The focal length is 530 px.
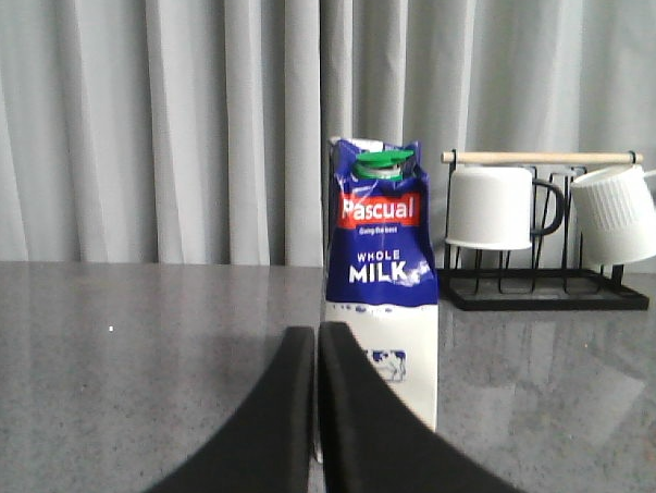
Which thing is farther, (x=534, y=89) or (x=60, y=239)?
(x=60, y=239)

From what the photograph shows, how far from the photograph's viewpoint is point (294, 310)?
616 mm

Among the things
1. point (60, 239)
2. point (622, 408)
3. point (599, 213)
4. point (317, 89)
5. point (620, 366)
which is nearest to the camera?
point (622, 408)

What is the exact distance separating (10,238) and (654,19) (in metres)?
0.965

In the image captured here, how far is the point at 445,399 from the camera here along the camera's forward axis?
1.402 feet

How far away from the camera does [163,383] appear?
0.442m

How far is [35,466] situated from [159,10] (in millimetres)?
595

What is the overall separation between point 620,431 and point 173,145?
63.0cm

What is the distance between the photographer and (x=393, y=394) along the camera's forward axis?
85mm

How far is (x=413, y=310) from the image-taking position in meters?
0.317

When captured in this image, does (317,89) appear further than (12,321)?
Yes

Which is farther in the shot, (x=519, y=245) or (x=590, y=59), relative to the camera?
(x=590, y=59)

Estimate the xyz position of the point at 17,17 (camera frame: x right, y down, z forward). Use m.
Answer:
(-0.430, -0.317, 0.734)

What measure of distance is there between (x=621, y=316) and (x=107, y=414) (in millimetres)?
542

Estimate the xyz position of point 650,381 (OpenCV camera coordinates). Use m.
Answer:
(0.274, 0.114, 0.462)

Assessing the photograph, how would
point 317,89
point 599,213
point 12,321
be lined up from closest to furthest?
1. point 12,321
2. point 599,213
3. point 317,89

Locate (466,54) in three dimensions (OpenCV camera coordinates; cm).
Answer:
(19.5, -27.0, 74.8)

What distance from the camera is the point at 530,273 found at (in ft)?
2.422

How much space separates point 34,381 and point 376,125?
54.5cm

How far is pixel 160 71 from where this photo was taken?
0.732 m

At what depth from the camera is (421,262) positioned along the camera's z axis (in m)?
0.318

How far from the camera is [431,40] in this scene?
76.6 centimetres

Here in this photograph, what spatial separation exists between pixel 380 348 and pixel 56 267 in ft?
2.005
